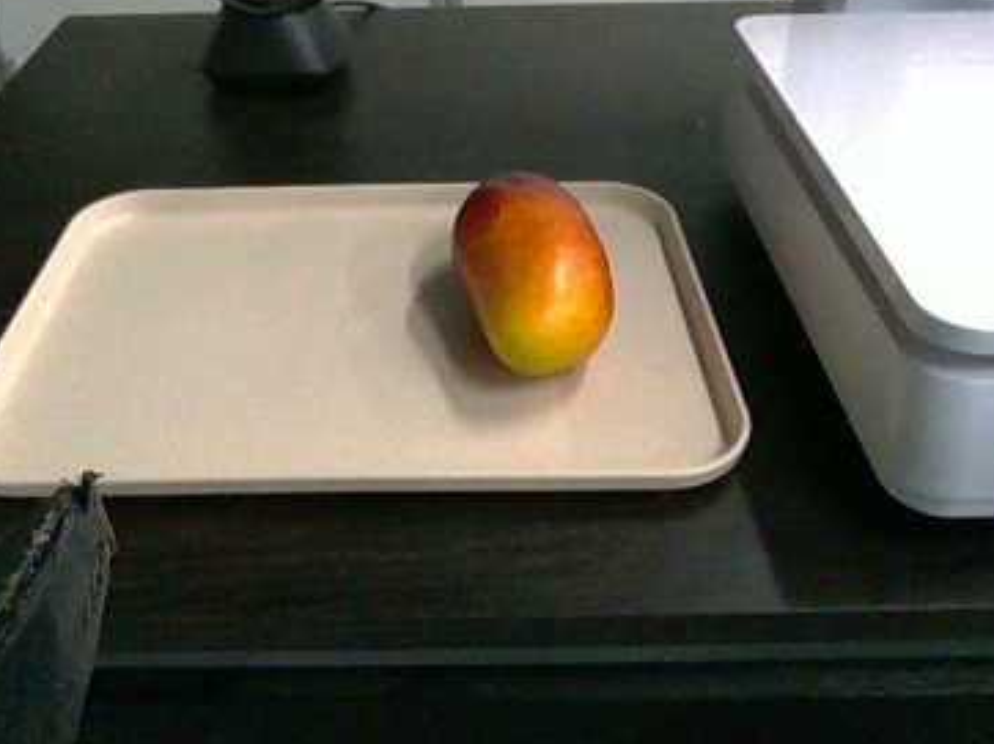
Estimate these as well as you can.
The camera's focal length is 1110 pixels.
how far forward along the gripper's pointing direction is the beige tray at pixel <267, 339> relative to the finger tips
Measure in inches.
12.7 inches.
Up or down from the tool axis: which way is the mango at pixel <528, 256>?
Down.
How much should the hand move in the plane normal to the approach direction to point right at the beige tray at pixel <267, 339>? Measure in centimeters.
8.7 centimeters to the left / 21.1 centimeters down.
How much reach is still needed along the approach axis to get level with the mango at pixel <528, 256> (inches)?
11.9 inches.
